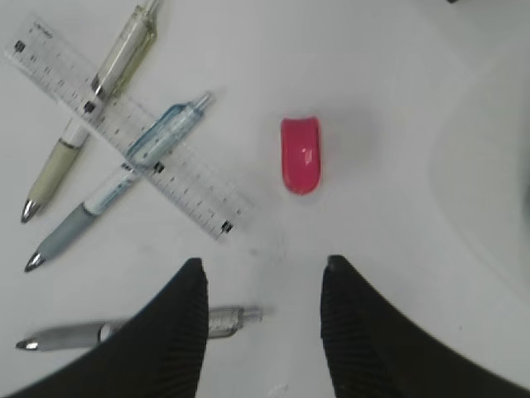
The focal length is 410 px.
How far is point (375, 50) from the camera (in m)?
0.223
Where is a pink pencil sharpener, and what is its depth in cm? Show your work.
Pixel: (301, 155)
Edges: (299, 119), (301, 195)
Size in the image = √((301 − 299)² + (195 − 119)²) = 76 px
Actual size ≈ 3.8 cm
Distance from the camera = focal length × actual size / size in the image = 410 × 3.8 / 76 = 20.5 cm
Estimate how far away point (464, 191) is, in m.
0.227
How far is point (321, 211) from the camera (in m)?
0.234
